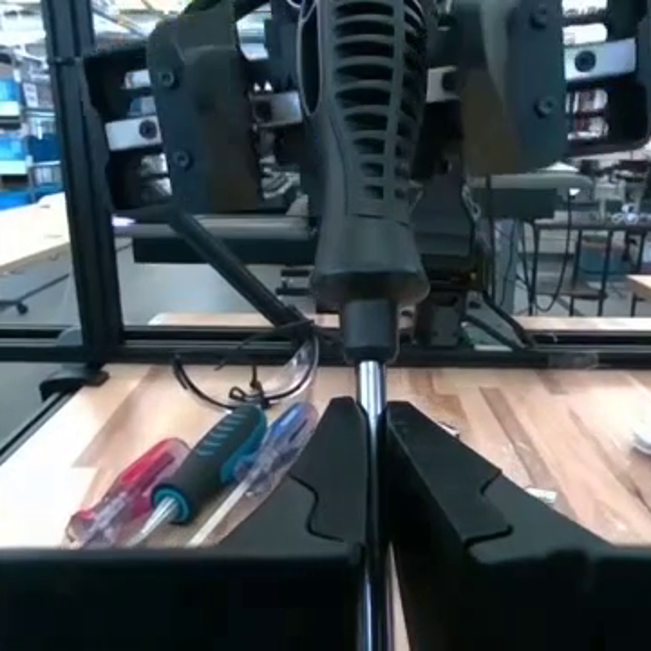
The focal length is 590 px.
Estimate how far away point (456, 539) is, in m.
0.064
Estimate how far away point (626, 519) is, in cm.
37.0
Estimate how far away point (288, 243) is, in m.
0.935
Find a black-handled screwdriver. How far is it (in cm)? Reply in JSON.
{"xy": [225, 451], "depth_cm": 39.9}
